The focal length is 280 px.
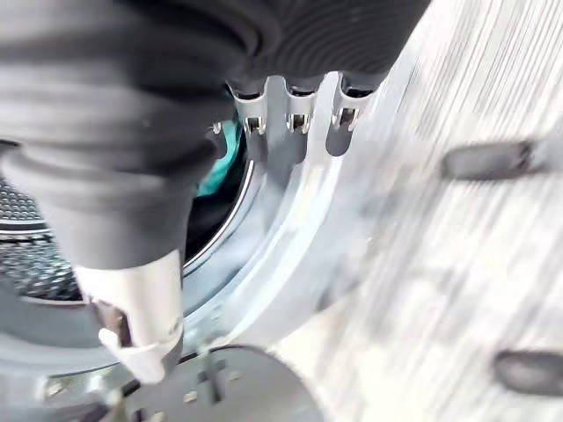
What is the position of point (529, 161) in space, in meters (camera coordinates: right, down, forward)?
(0.368, -0.089, 0.390)

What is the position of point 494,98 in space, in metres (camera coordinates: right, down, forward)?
(0.336, -0.186, 0.411)

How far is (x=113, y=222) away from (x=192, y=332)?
0.303 metres

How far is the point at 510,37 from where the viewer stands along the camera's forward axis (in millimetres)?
391

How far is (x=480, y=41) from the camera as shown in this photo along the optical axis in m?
0.414

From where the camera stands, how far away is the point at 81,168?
5.6 cm

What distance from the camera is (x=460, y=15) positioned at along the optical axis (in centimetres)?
42.6

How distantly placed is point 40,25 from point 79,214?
36mm

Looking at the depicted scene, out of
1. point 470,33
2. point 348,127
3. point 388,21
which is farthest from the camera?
point 470,33

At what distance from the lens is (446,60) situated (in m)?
0.443

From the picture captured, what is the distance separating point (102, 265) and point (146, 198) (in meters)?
0.027

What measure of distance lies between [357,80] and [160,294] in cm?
10.4

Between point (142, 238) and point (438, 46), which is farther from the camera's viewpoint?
point (438, 46)

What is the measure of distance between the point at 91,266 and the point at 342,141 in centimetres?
15.9

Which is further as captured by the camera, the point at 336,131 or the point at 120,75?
the point at 336,131

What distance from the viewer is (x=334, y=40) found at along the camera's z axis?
7.3 cm

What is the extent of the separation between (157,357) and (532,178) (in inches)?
20.11

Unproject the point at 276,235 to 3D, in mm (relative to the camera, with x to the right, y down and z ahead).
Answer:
(11, 15, 373)

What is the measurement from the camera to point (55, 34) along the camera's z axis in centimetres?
4.0

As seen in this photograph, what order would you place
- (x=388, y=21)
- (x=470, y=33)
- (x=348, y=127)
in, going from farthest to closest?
1. (x=470, y=33)
2. (x=348, y=127)
3. (x=388, y=21)

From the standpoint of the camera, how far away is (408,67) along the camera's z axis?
1.562ft

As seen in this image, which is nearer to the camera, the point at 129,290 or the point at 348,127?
the point at 129,290

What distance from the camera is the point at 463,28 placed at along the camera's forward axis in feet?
1.397
